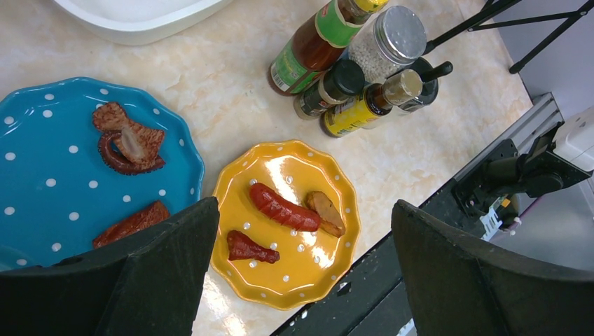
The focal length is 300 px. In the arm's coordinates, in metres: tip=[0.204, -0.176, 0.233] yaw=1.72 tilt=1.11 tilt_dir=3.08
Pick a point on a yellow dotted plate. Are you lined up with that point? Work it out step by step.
Yellow dotted plate: pixel (287, 283)
Spot straight below the gripper: (226, 218)
Error right in the picture ≈ 0.077 m
Error up in the picture ≈ -0.075 m
Picture right, in the arm's axes = (cos(yaw), sin(yaw)) = (cos(1.72), sin(1.72)) = (-0.149, 0.989)
Picture up, in the arm's axes = (-sin(yaw), cos(yaw)) = (-0.989, -0.149)
Move = error right × picture right + error up × picture up = 0.077 × (-0.149, 0.989) + (-0.075) × (-0.989, -0.149) = (0.063, 0.087) m
Target = tip + move = (0.204, -0.176) + (0.063, 0.087) = (0.267, -0.089) m
Distance to move = √(0.063² + 0.087²) = 0.107 m
Lined up (within 0.02 m)? 0.107 ≥ 0.02, so no
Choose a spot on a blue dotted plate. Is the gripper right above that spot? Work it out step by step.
Blue dotted plate: pixel (66, 197)
Spot straight below the gripper: (226, 218)
Error right in the picture ≈ -0.150 m
Error up in the picture ≈ 0.017 m
Picture right, in the arm's axes = (cos(yaw), sin(yaw)) = (cos(1.72), sin(1.72)) = (-0.149, 0.989)
Picture up, in the arm's axes = (-sin(yaw), cos(yaw)) = (-0.989, -0.149)
Move = error right × picture right + error up × picture up = -0.150 × (-0.149, 0.989) + 0.017 × (-0.989, -0.149) = (0.006, -0.151) m
Target = tip + move = (0.204, -0.176) + (0.006, -0.151) = (0.210, -0.327) m
Distance to move = √(0.006² + (-0.151)²) = 0.151 m
Lined up (within 0.02 m)? 0.151 ≥ 0.02, so no
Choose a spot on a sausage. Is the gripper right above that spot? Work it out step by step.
Sausage: pixel (295, 217)
Spot straight below the gripper: (226, 218)
Error right in the picture ≈ 0.073 m
Error up in the picture ≈ 0.002 m
Picture right, in the arm's axes = (cos(yaw), sin(yaw)) = (cos(1.72), sin(1.72)) = (-0.149, 0.989)
Picture up, in the arm's axes = (-sin(yaw), cos(yaw)) = (-0.989, -0.149)
Move = error right × picture right + error up × picture up = 0.073 × (-0.149, 0.989) + 0.002 × (-0.989, -0.149) = (-0.013, 0.072) m
Target = tip + move = (0.204, -0.176) + (-0.013, 0.072) = (0.191, -0.104) m
Distance to move = √((-0.013)² + 0.072²) = 0.073 m
Lined up (within 0.02 m)? 0.073 ≥ 0.02, so no
